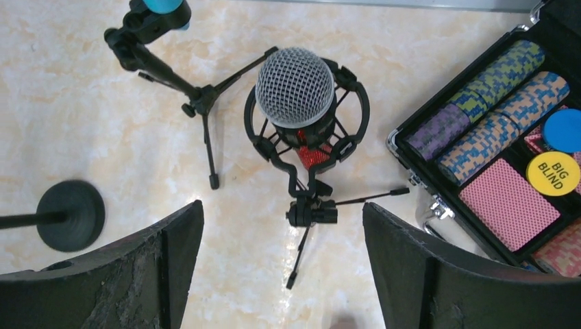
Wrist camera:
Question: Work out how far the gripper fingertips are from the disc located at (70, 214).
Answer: 43.6 cm

